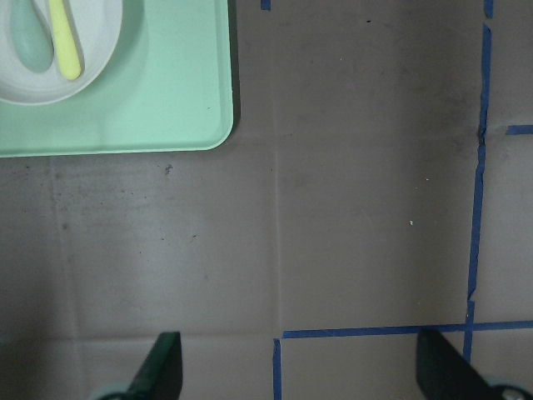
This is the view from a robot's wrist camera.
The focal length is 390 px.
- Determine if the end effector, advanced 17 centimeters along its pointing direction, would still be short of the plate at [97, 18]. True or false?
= True
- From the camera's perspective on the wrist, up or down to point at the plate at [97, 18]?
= up
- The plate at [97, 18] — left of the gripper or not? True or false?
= True
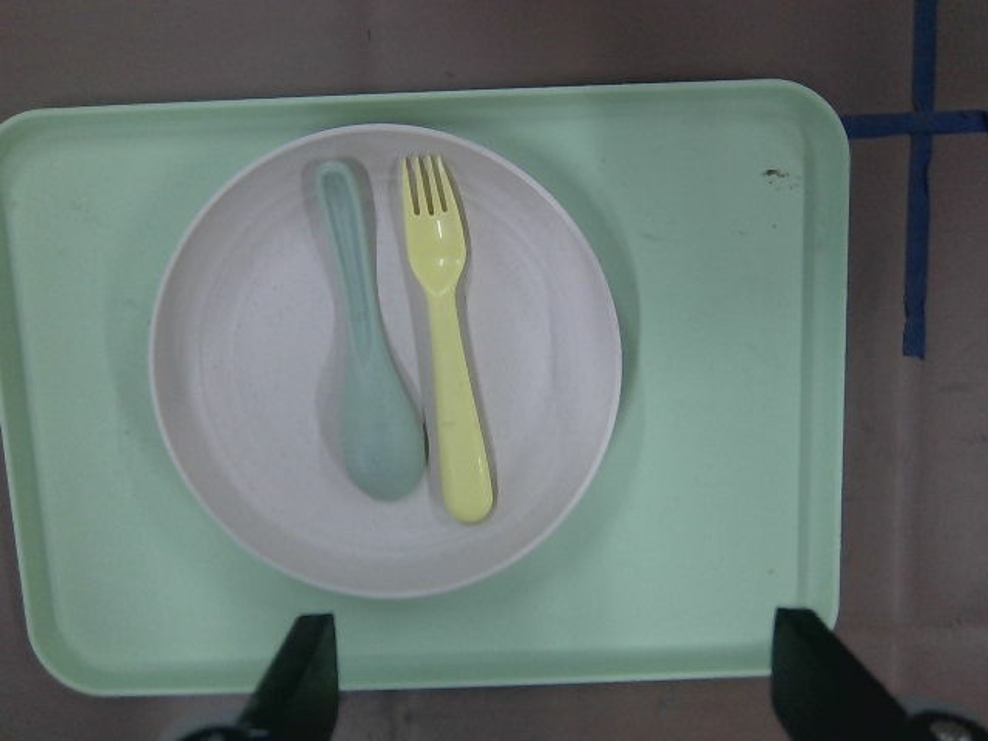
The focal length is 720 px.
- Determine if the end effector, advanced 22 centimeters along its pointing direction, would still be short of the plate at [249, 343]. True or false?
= False
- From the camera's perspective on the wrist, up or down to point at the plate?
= up
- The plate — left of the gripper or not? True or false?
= True
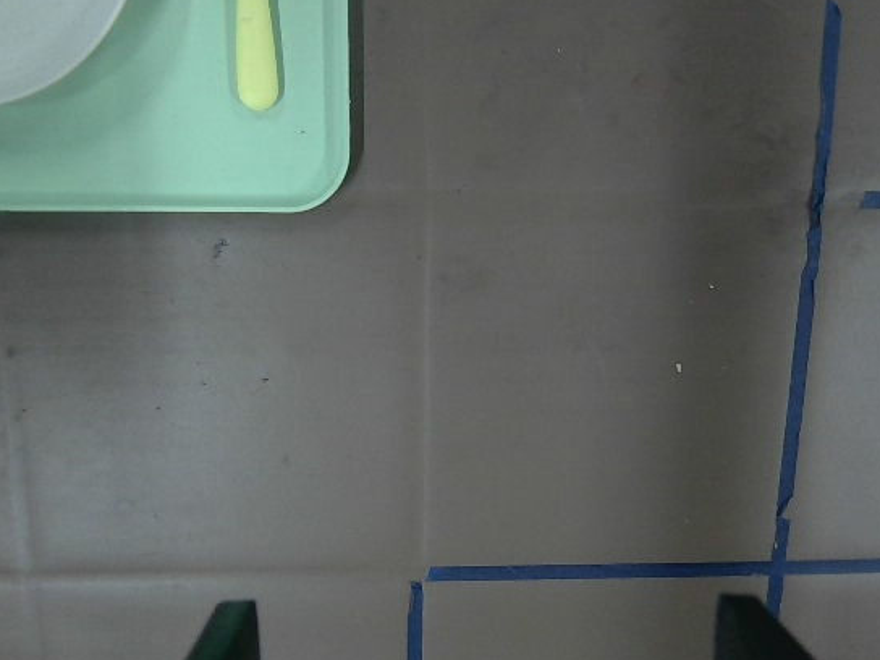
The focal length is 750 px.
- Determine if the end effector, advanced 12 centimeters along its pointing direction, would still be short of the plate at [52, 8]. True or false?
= True
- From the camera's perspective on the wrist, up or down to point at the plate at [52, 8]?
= up
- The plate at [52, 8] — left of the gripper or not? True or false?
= True
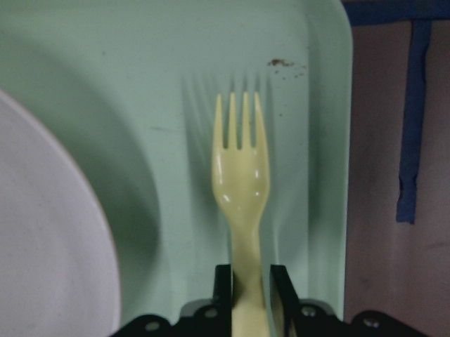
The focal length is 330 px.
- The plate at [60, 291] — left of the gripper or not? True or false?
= True
